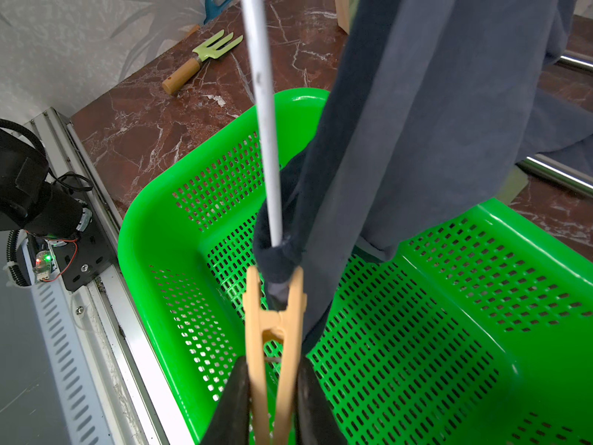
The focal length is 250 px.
depth reading for the spot at pixel (187, 29)	0.581m
farther from camera (the spot at pixel (56, 75) vs the spot at pixel (331, 200))	The spot at pixel (56, 75)
the spot at pixel (202, 214) z distance from camera	0.292m
